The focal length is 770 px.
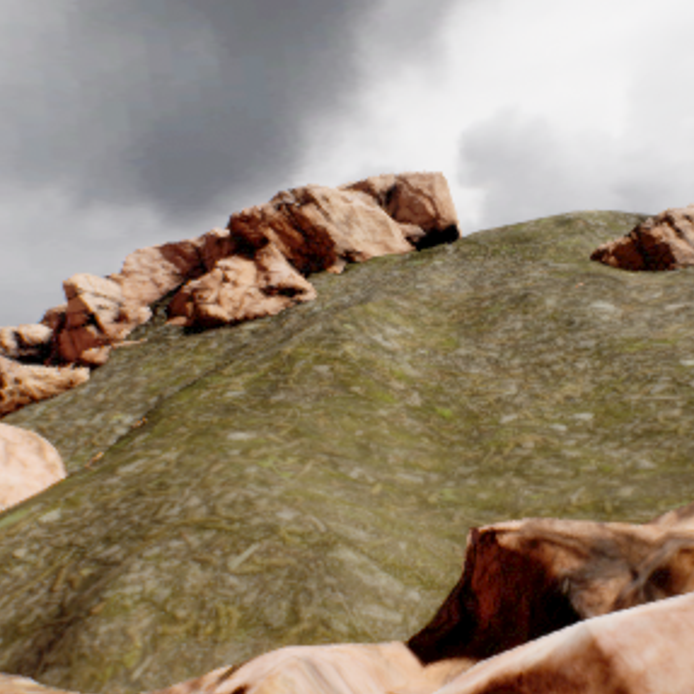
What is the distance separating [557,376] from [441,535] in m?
18.9

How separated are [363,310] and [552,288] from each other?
1579 centimetres

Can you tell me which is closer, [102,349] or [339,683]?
[339,683]

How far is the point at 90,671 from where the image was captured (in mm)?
18083

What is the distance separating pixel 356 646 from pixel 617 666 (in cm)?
1183

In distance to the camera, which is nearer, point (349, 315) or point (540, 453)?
point (540, 453)

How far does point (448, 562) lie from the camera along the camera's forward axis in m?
21.1

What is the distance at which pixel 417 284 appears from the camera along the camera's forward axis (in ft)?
230

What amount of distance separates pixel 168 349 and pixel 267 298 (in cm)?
1026

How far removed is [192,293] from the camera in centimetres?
8121

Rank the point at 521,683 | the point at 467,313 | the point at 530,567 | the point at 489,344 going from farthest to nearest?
the point at 467,313
the point at 489,344
the point at 530,567
the point at 521,683

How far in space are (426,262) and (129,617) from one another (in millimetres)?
62994

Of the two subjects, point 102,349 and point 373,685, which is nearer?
point 373,685

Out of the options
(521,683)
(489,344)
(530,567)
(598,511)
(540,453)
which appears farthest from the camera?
(489,344)

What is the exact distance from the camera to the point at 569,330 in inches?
1814

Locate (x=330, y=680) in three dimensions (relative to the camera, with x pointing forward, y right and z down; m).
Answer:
(13.64, -0.16, 5.60)

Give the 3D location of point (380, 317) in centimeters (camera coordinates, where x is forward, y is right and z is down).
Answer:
(5286, 261, -201)

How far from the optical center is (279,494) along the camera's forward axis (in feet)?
81.8

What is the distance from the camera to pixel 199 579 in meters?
20.5

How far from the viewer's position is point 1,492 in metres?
34.3

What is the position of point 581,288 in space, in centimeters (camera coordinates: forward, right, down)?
(5636, 1792, -438)

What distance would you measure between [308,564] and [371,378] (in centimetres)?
2019

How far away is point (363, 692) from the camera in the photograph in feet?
45.6
